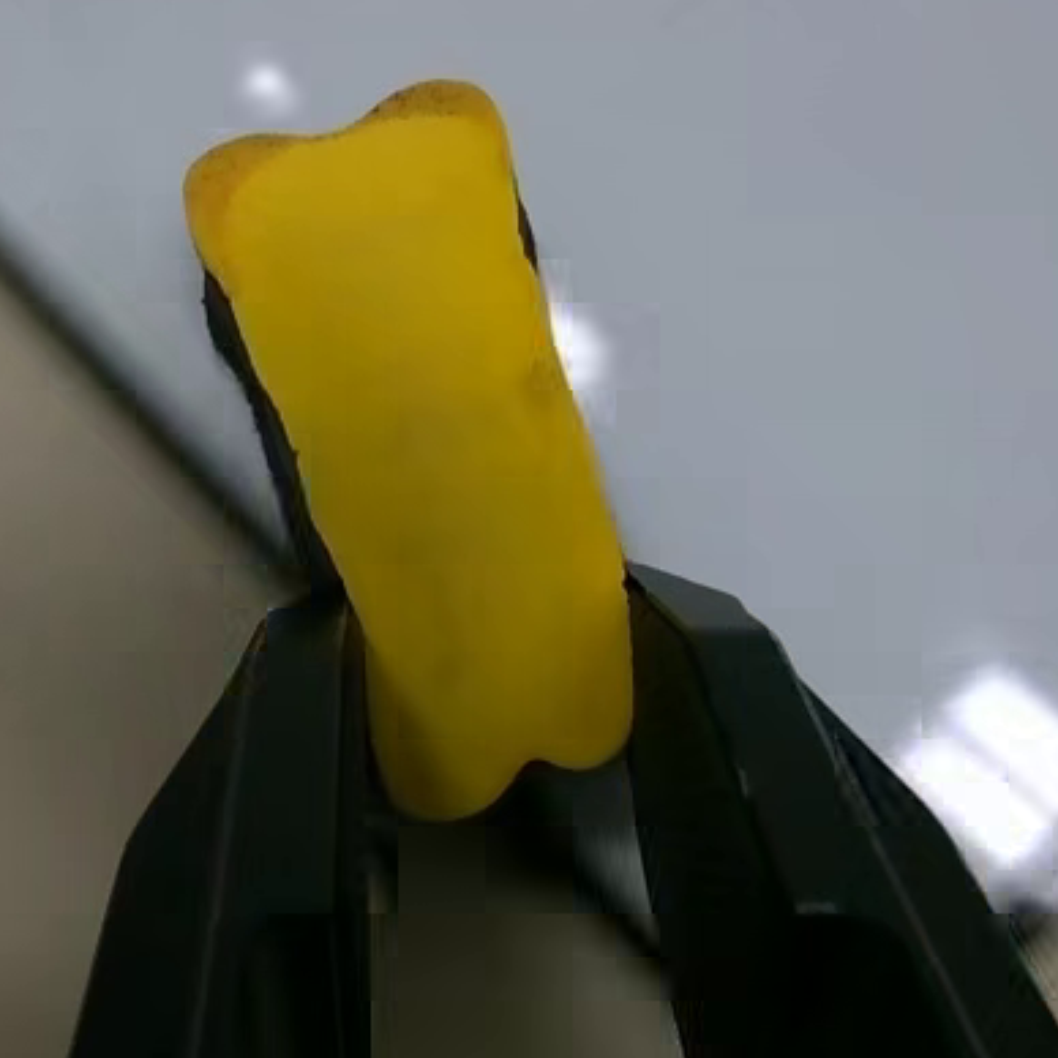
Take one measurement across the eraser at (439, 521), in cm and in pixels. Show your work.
True size ~ 5.8 cm
Edges: (330, 131), (512, 780)
Size in the image = sqrt((512 - 330)**2 + (780 - 131)**2) = 674 px
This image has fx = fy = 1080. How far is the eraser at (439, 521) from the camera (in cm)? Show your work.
Distance = focal length * true size / size in the image = 1080 * 5.8 / 674 = 9.3 cm
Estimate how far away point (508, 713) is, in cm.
8.9
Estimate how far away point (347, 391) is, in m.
0.09
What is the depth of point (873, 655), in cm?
11.7
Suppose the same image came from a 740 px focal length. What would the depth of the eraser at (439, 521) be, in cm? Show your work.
Distance = focal length * true size / size in the image = 740 * 5.8 / 674 = 6.4 cm
